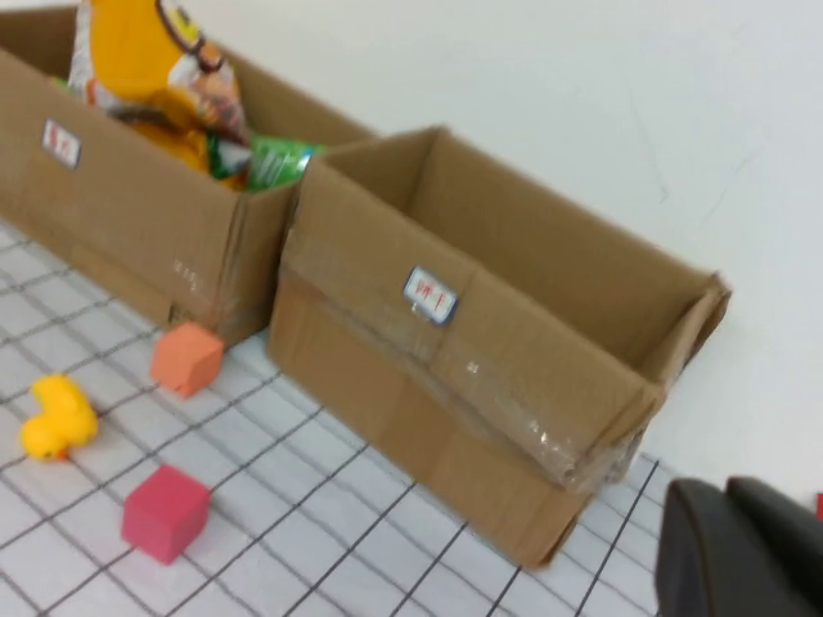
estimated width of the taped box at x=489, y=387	279 mm
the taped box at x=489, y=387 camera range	497 mm
